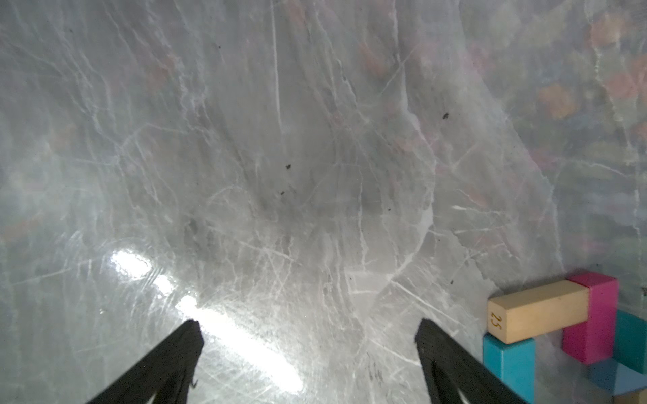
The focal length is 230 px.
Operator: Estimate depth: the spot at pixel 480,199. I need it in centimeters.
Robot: ~15.5 cm
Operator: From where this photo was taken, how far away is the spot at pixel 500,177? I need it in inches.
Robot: ~6.2 in
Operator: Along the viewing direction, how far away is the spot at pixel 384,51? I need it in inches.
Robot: ~5.2 in
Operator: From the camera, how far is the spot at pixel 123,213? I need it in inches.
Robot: ~4.5 in
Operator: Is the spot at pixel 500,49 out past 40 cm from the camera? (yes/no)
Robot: No
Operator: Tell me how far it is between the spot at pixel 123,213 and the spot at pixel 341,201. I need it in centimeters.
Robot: ~11.4 cm
